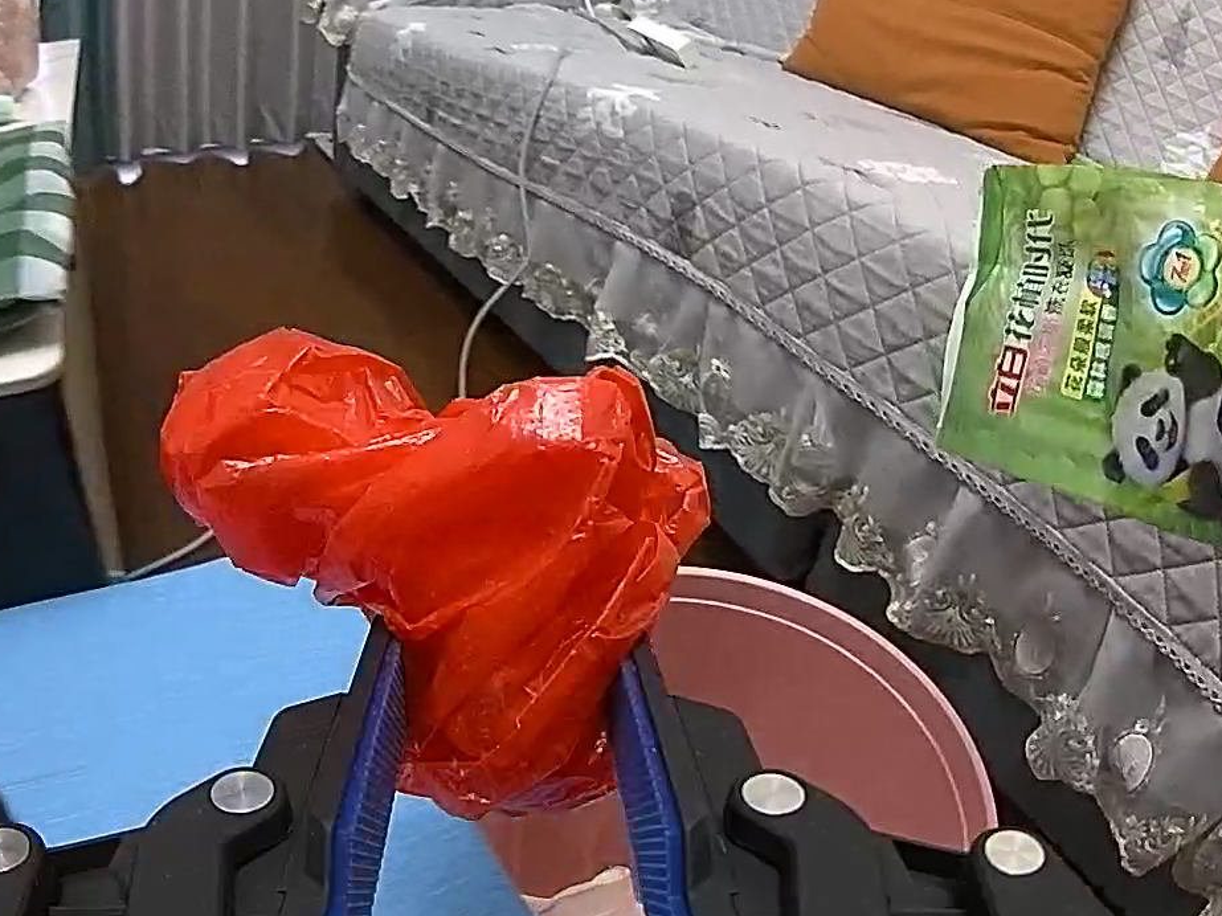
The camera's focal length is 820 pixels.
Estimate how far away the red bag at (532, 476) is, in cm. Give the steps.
Real size ~ 4.8 cm
Endpoints: (363, 608), (641, 392)
Apparent size = sqrt((641 - 363)**2 + (608 - 392)**2) = 352 px
Distance = focal length * real size / apparent size = 820 * 4.8 / 352 = 11.2 cm
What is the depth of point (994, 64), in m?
0.87
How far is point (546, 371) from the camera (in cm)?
107.6
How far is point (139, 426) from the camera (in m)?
0.91
